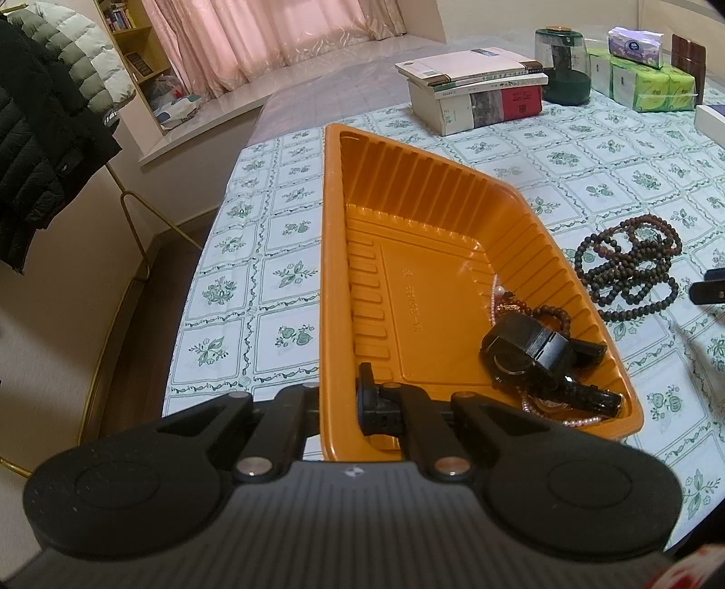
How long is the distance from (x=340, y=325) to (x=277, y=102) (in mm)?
1064

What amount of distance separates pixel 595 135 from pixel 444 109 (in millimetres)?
265

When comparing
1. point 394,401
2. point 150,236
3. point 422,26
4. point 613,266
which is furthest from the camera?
point 150,236

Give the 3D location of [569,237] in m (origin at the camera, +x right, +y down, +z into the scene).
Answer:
(0.228, -0.052, 0.302)

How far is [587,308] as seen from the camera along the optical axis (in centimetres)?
20.5

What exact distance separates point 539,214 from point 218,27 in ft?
6.739

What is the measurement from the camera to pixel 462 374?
0.214 metres

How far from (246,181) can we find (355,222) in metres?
0.375

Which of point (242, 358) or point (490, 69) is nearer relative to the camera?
point (242, 358)

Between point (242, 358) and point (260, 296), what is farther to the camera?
point (260, 296)

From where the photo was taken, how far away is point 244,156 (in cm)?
66.3

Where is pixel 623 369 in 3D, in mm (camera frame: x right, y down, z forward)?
(184, 56, 171)

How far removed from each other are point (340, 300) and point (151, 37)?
2356 millimetres

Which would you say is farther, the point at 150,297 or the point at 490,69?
the point at 150,297

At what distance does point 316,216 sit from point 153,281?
132.3 cm

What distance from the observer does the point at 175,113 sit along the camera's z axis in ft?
4.667

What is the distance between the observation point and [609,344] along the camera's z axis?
18.3 centimetres

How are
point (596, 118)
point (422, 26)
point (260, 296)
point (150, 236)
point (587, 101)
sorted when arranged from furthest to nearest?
point (150, 236), point (422, 26), point (587, 101), point (596, 118), point (260, 296)

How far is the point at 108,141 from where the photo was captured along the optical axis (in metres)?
0.639

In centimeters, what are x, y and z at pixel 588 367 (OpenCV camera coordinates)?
(16.5, 5.7, 19.0)

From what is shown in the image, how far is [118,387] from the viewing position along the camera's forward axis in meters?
1.027

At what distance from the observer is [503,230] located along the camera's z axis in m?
0.307

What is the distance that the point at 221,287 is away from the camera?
1.277 ft
